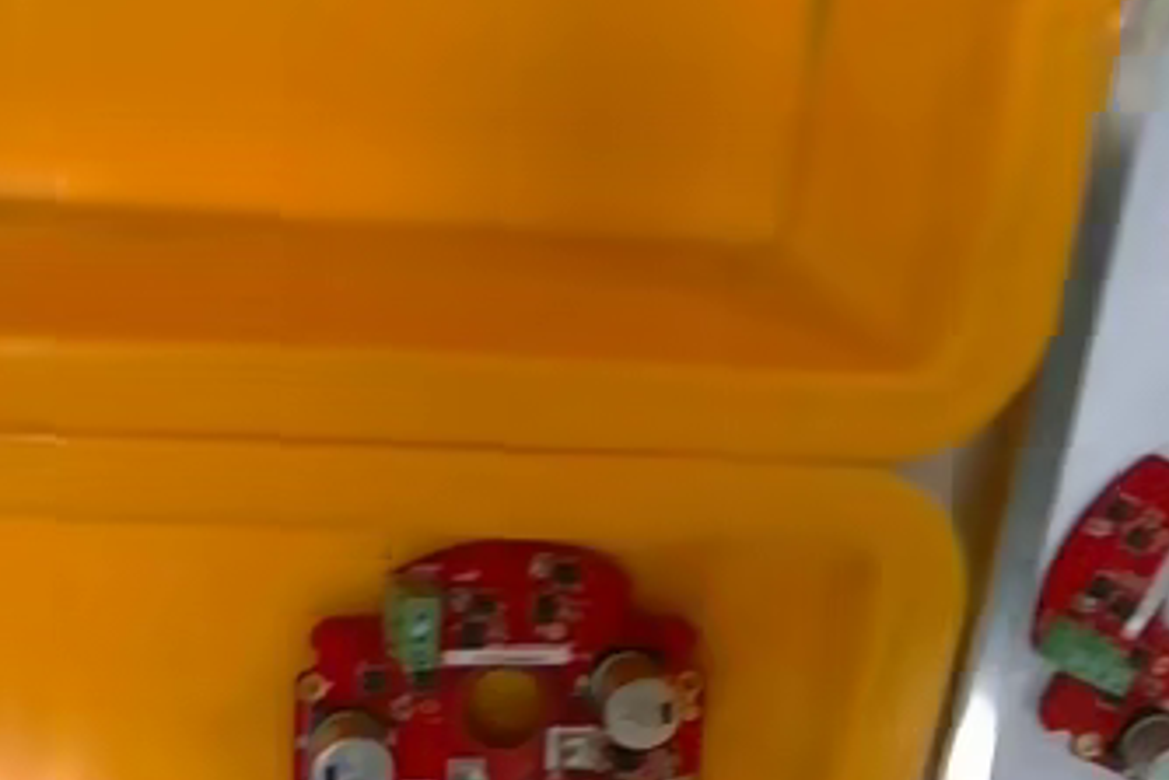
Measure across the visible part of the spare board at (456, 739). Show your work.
Actual span ≈ 9.0 cm
Endpoints: (295, 739), (698, 739)
Span in the image = 698 - 295 = 403 px
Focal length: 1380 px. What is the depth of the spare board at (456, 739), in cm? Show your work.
Depth = focal length · actual span / span in the image = 1380 · 9.0 / 403 = 30.8 cm
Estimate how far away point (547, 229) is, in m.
0.279
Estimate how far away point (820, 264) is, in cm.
27.0
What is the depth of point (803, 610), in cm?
26.7
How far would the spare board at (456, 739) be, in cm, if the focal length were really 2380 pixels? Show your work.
Depth = focal length · actual span / span in the image = 2380 · 9.0 / 403 = 53.2 cm
